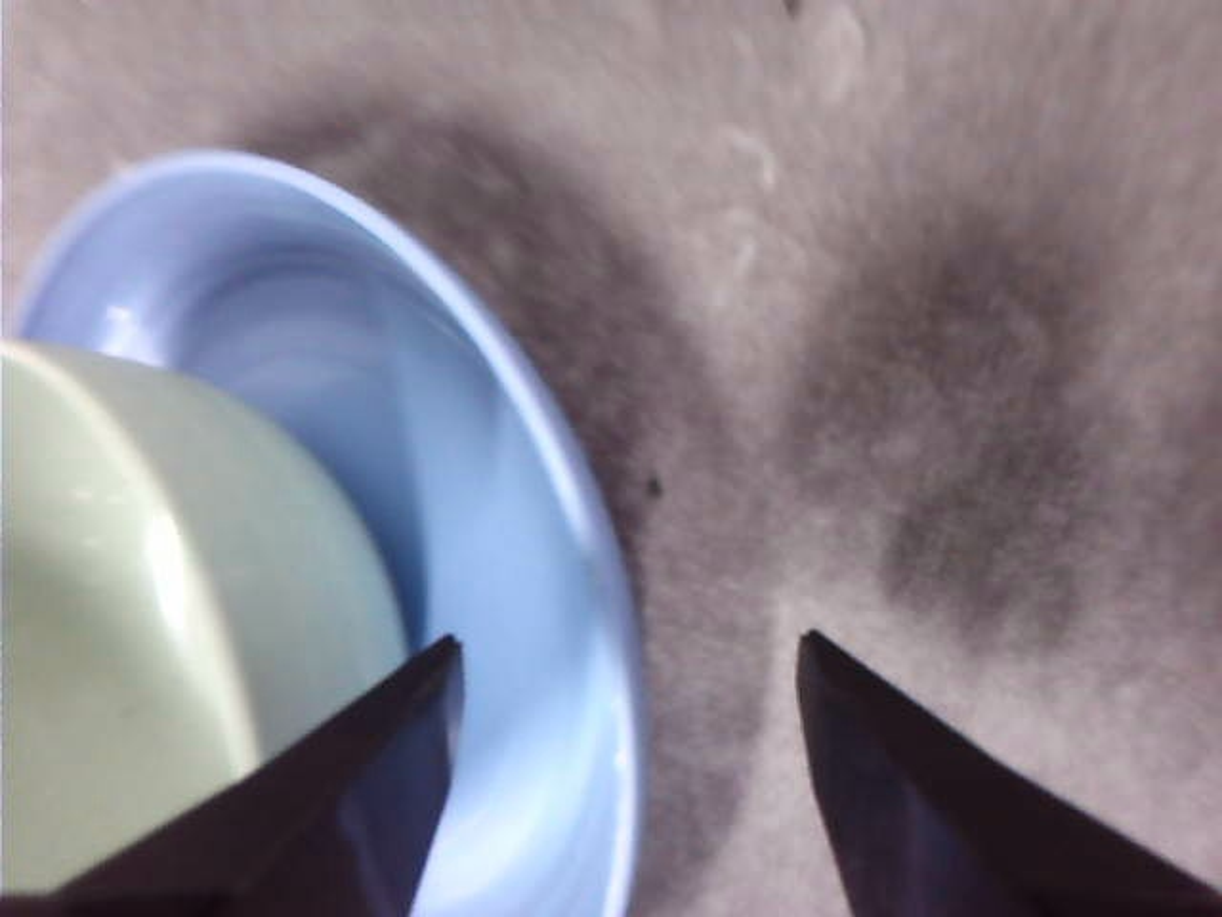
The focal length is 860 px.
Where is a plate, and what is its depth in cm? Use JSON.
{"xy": [480, 497], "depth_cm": 16.5}
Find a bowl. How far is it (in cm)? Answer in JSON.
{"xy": [134, 633], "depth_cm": 20.3}
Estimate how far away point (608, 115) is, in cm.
14.5
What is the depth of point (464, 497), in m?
0.167
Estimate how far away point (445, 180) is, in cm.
16.3
